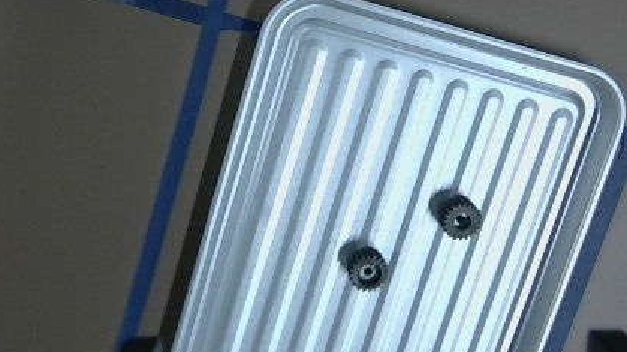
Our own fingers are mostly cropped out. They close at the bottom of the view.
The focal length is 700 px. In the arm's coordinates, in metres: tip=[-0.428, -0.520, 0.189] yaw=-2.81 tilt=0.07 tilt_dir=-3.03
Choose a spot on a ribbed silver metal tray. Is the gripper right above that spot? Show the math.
Ribbed silver metal tray: at (316, 114)
Going straight down, the gripper lands at: (312, 157)
Offset right in the image ≈ 0.003 m
Offset up in the image ≈ 0.023 m
Image right, in the arm's axes = (cos(yaw), sin(yaw)) = (cos(-2.81), sin(-2.81)) = (-0.946, -0.326)
Image up, in the arm's axes = (-sin(yaw), cos(yaw)) = (0.326, -0.946)
Move = offset right × image right + offset up × image up = 0.003 × (-0.946, -0.326) + 0.023 × (0.326, -0.946) = (0.005, -0.023) m
Target = tip + move = (-0.428, -0.520) + (0.005, -0.023) = (-0.423, -0.543) m
Length of the move = √(0.005² + (-0.023)²) = 0.024 m
Lined up (within 0.02 m)? 0.024 ≥ 0.02, so no
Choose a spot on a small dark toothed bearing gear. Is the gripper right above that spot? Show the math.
Small dark toothed bearing gear: at (365, 268)
Going straight down, the gripper lands at: (312, 157)
Offset right in the image ≈ 0.028 m
Offset up in the image ≈ -0.064 m
Image right, in the arm's axes = (cos(yaw), sin(yaw)) = (cos(-2.81), sin(-2.81)) = (-0.946, -0.326)
Image up, in the arm's axes = (-sin(yaw), cos(yaw)) = (0.326, -0.946)
Move = offset right × image right + offset up × image up = 0.028 × (-0.946, -0.326) + (-0.064) × (0.326, -0.946) = (-0.047, 0.051) m
Target = tip + move = (-0.428, -0.520) + (-0.047, 0.051) = (-0.475, -0.469) m
Length of the move = √((-0.047)² + 0.051²) = 0.069 m
Lined up (within 0.02 m)? 0.069 ≥ 0.02, so no
